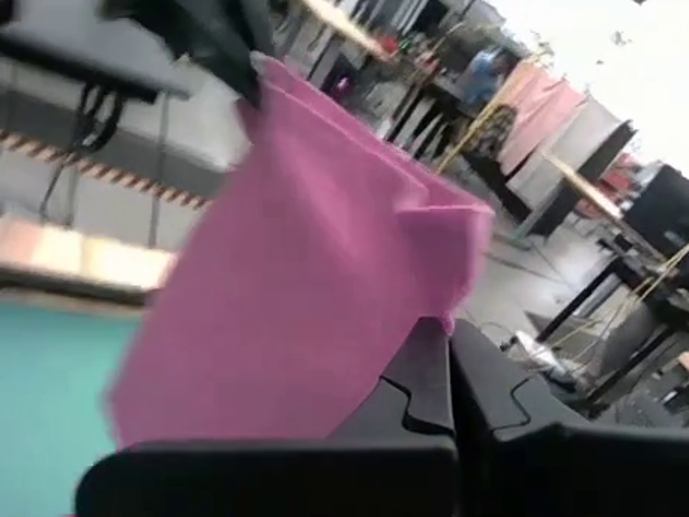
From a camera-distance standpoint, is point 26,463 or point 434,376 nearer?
point 434,376

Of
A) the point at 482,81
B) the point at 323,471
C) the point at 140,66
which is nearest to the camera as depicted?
the point at 323,471

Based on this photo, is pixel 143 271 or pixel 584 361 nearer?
pixel 143 271

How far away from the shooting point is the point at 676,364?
241.8 centimetres

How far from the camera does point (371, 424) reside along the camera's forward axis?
61 mm

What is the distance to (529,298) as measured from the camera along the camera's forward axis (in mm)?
3918

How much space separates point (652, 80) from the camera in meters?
3.71

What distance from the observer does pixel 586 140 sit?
406.7 cm

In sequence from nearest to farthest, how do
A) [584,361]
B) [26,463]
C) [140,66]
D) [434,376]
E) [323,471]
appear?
[323,471]
[434,376]
[26,463]
[140,66]
[584,361]

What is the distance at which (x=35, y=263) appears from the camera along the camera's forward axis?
0.57m

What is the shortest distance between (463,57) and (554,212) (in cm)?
172.2

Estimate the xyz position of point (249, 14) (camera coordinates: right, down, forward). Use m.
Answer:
(-0.043, -0.112, 0.225)

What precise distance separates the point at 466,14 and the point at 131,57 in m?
4.29

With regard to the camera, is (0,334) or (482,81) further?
(482,81)

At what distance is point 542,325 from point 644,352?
1.04m

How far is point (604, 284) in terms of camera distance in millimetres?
3050

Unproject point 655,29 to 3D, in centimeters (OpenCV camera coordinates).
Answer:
(252.1, -185.9, 367.3)

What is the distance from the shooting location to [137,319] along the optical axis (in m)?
0.62

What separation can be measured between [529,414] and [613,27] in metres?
4.90

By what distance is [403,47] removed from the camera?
4758mm

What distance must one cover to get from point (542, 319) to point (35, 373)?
377.2cm

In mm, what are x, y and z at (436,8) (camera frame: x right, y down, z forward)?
(901, -2437, 4622)

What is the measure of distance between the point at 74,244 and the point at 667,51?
4.49 meters
